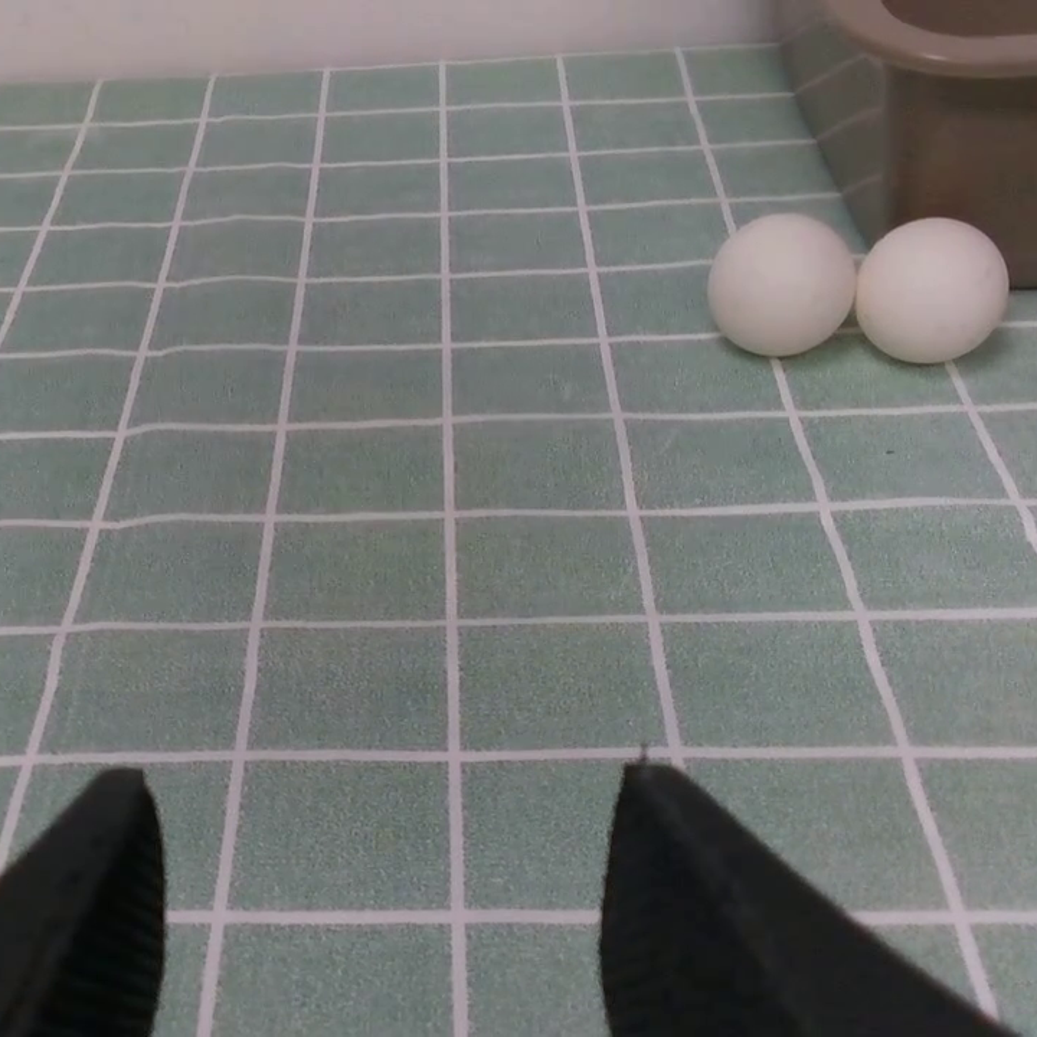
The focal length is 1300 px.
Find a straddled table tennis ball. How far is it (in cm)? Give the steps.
Pixel: (782, 275)
Edges: (707, 285), (854, 285)
Span in pixels = 854 - 707 = 147 px
Physical span ≈ 4.0 cm
Distance from the camera = focal length × physical span / span in pixels = 1300 × 4.0 / 147 = 35.4 cm
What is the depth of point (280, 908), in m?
0.262
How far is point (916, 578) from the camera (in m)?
0.317
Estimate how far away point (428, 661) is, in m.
0.307
